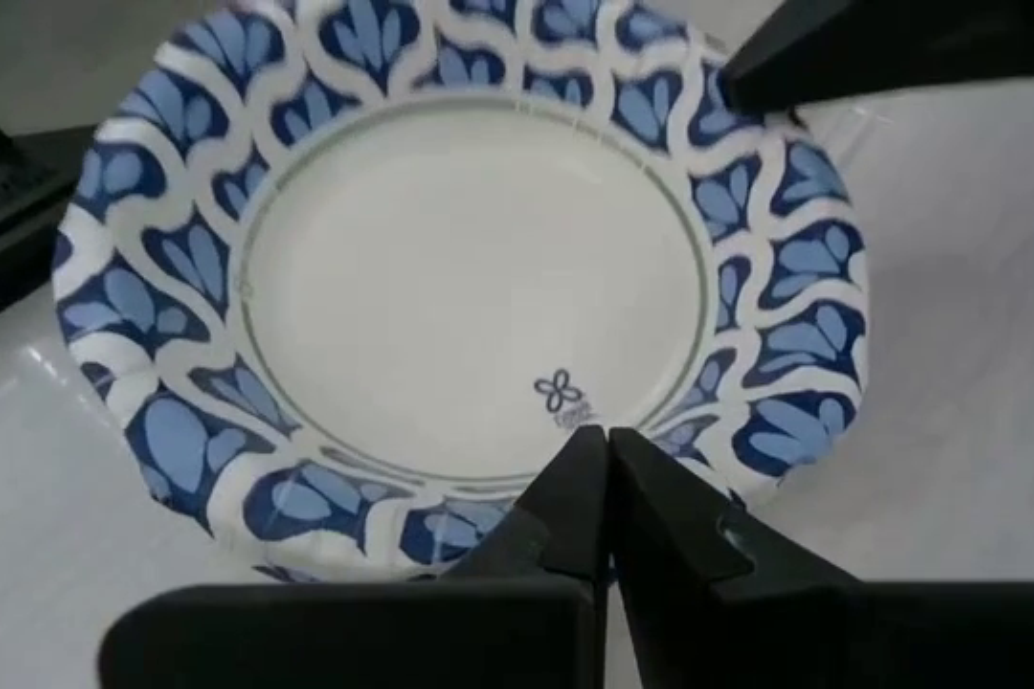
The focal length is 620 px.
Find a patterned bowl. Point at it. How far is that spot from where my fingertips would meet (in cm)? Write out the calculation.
Where the fingertips would meet: pixel (605, 457), depth ~ 11.0 cm
Patterned bowl: pixel (441, 242), depth ~ 19.3 cm
Ahead = object depth - fingertip depth = 19.3 - 11.0 = 8.3 cm
Right of the fingertips ~ -4.3 cm
Down from the fingertips ~ -5.2 cm
Total distance = sqrt(ahead**2 + right**2 + down**2) = sqrt(8.3**2 + (-4.3)**2 + (-5.2)**2) = 10.7 cm
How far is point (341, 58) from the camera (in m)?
0.184
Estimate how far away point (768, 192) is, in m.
0.175
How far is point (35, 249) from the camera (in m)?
0.194
